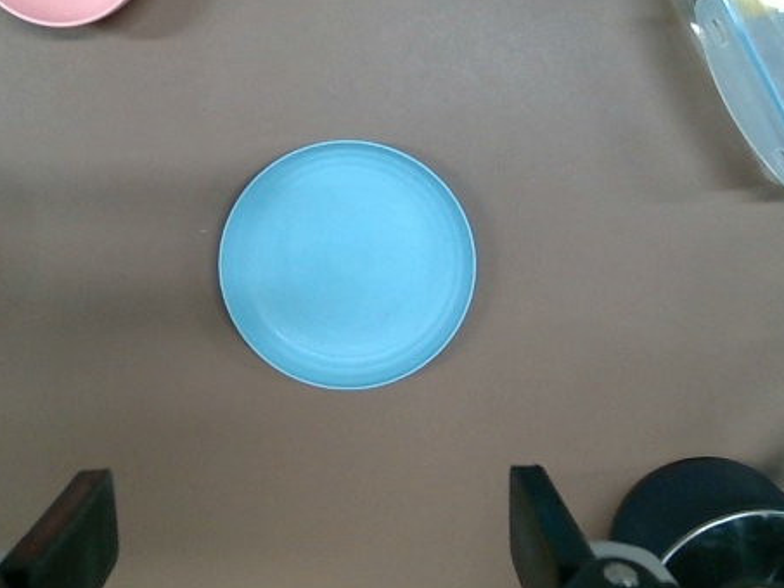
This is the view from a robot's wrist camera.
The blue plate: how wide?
approx. 8.1 in
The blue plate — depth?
approx. 21.2 in
